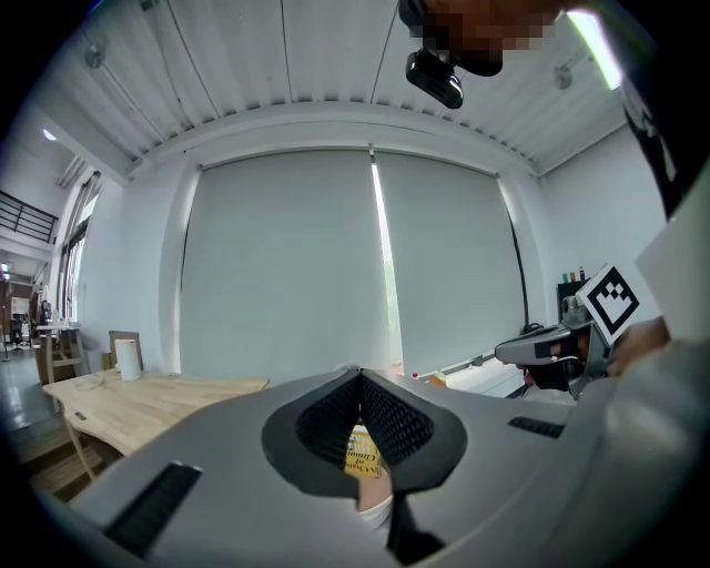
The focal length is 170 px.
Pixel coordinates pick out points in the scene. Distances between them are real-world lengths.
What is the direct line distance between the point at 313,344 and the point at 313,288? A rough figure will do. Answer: Around 39 centimeters.
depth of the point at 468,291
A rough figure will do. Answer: Around 132 centimeters.
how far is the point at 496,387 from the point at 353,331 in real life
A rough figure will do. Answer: Around 132 centimeters.
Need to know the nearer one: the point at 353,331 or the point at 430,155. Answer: The point at 353,331.
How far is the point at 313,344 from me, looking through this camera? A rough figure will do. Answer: Around 111 centimeters.
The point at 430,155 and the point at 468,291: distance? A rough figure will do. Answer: Around 141 centimeters.
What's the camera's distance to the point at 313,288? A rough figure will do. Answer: Around 115 centimeters.
